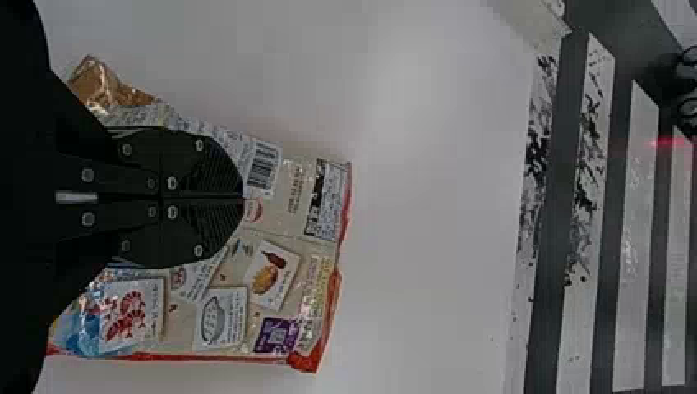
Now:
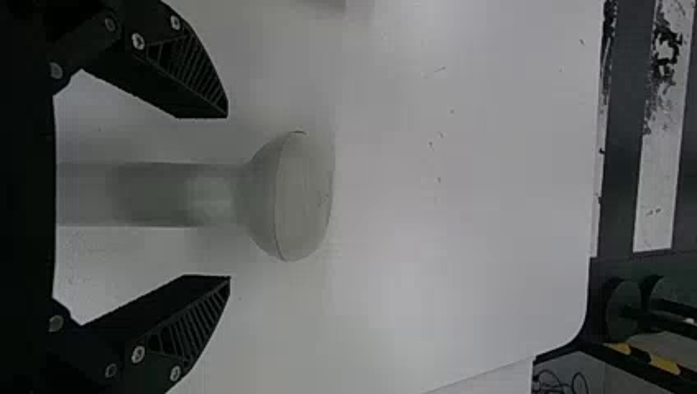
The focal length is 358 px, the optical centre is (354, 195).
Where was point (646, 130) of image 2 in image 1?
[568, 282]
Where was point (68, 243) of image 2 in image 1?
out of view
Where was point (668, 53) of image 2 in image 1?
[585, 216]
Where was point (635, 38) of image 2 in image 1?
[560, 203]
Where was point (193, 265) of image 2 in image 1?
out of view
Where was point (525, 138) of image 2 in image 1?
out of view
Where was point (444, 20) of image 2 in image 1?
[377, 356]
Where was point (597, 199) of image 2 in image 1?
[524, 344]
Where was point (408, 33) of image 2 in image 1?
[344, 376]
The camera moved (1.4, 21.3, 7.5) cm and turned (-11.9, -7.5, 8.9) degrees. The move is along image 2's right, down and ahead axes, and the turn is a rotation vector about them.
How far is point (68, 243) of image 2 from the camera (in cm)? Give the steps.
Same point in image 1: out of view, so can't triangulate
Depth: about 18.1 cm
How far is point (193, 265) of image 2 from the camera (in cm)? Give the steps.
Same point in image 1: out of view, so can't triangulate
Depth: about 21.0 cm
